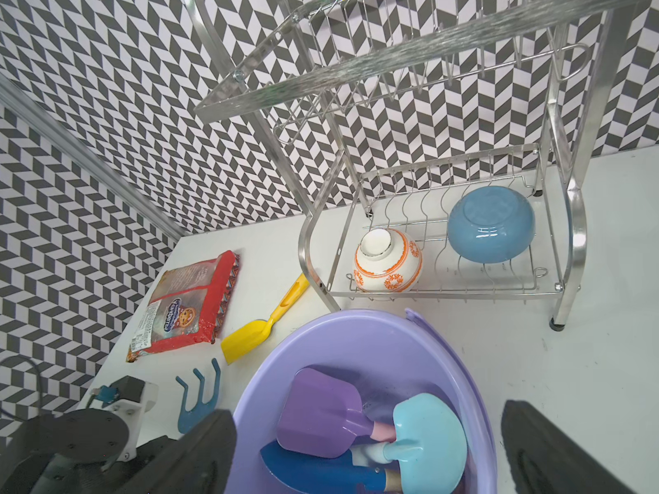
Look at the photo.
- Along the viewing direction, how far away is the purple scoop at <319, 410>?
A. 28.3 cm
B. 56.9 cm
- A
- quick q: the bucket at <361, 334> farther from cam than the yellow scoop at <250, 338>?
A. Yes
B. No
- B
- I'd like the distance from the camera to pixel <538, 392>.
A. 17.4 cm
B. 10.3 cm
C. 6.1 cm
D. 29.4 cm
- D
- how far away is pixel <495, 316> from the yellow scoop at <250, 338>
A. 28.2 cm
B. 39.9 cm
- B
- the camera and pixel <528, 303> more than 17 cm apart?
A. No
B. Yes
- B
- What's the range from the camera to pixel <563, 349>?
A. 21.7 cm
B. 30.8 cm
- B
